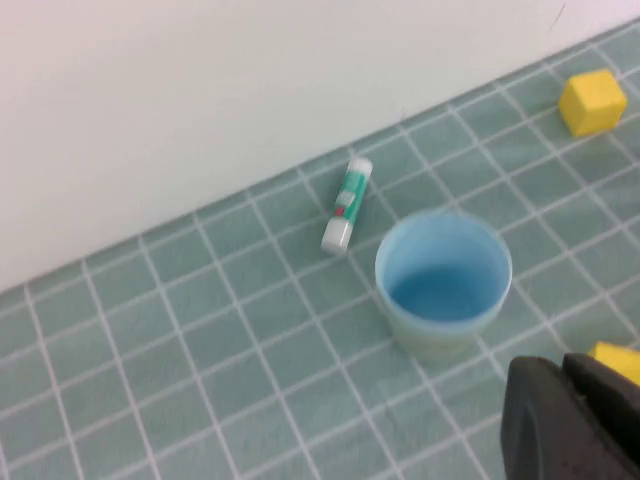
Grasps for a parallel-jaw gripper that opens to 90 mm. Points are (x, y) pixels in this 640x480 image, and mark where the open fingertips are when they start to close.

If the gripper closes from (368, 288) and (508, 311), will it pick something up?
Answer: Yes

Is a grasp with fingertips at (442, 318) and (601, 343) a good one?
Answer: No

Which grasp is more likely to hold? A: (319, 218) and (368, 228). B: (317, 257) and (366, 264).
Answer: A

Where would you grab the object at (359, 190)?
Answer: [[314, 215], [376, 224]]

